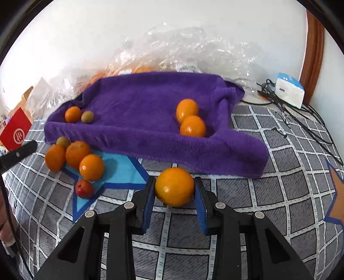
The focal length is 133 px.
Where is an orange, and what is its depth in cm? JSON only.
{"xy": [174, 186], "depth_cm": 10.0}
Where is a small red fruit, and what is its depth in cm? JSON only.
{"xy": [84, 189], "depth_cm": 11.5}
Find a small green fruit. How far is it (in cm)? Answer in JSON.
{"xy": [87, 116], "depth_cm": 20.2}
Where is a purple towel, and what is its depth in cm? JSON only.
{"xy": [150, 112], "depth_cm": 21.5}
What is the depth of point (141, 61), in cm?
33.6
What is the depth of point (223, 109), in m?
0.162
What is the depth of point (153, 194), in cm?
10.1
